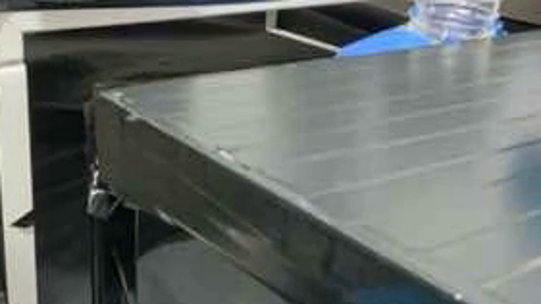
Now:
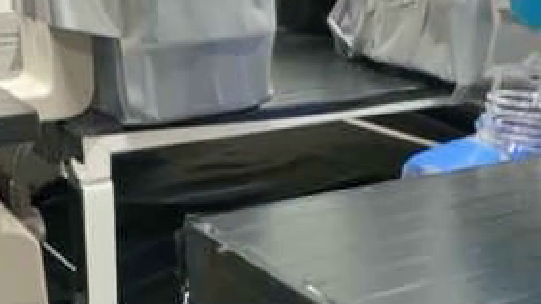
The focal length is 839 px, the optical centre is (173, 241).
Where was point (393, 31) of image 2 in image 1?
out of view
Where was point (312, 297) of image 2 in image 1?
[224, 162]
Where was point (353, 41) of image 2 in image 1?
out of view
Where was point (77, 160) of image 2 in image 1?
out of view
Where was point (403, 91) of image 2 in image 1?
out of view
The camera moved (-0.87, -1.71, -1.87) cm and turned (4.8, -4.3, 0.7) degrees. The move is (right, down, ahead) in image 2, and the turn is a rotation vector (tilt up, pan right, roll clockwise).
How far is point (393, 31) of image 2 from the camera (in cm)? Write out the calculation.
Same point in image 1: out of view, so can't triangulate
Depth by eye ~ 49.1 cm
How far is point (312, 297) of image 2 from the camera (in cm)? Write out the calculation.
Same point in image 1: (224, 162)
Lens distortion: small
Without the rotation = (224, 162) rotated by (-4.8, 4.3, -0.7) degrees = (287, 231)
Shift in y = 231 - 297 = -66 px
Pixels from centre = 231 - 241 = -10 px
Depth = (focal length * move down - pixels from centre * move ahead) / shift = (839 * (-1.71) - (-10) * (-1.87)) / (-66) = (-1434.69 - 18.7) / (-66) = -1453.39 / (-66) = 22.0 cm
